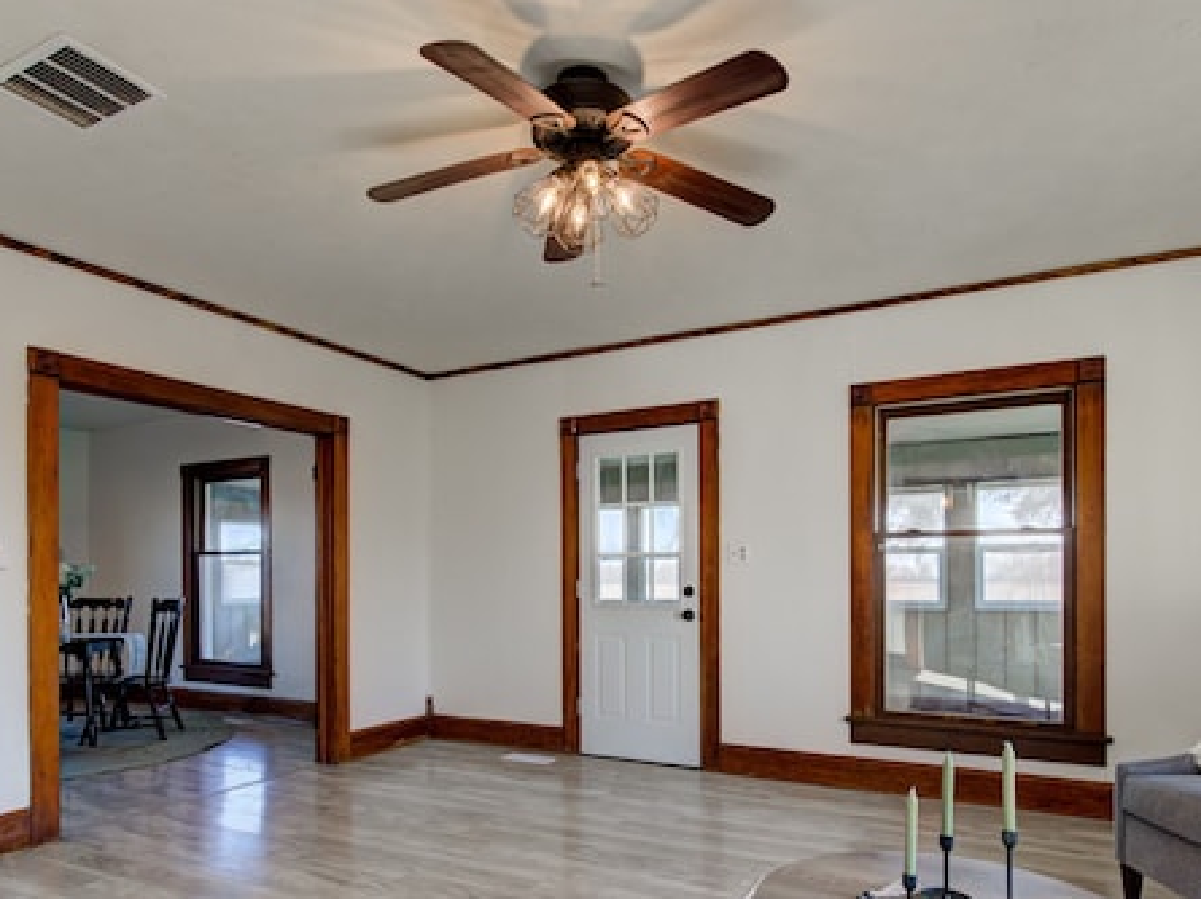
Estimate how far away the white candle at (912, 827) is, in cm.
173.0
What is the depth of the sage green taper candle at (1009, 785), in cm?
168.8
